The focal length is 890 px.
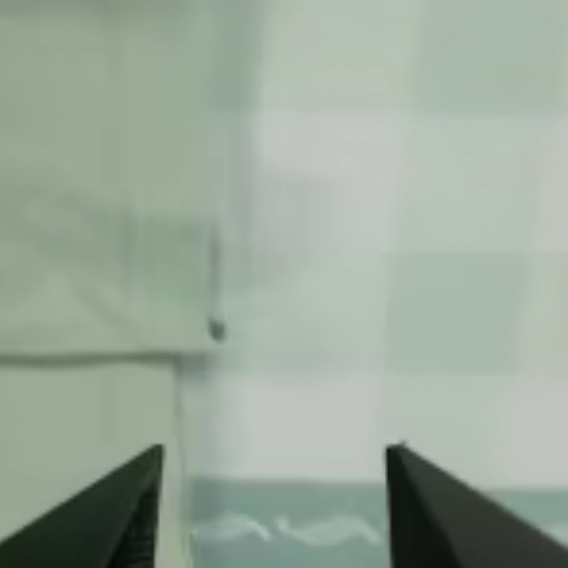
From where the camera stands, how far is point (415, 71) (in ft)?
0.796

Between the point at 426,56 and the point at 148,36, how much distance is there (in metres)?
0.076

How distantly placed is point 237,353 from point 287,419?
0.028 meters

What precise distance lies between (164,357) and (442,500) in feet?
0.426

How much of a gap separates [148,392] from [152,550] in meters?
0.098

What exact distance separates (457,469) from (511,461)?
1.7 cm

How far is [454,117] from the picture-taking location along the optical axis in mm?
246

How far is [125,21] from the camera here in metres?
0.241

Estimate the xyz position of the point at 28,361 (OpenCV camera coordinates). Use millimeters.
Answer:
(-80, 24, 276)

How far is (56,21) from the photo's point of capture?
24.2cm

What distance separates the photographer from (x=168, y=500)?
291mm

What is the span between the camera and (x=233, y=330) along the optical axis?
10.60 inches

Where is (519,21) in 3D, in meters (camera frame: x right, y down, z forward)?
(0.062, -0.070, 0.237)

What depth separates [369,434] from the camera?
11.04 inches

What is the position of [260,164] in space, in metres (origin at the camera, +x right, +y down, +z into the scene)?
(-0.007, -0.034, 0.252)

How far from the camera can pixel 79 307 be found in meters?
0.269

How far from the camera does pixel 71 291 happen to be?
267 millimetres

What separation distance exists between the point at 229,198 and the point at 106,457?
97 mm
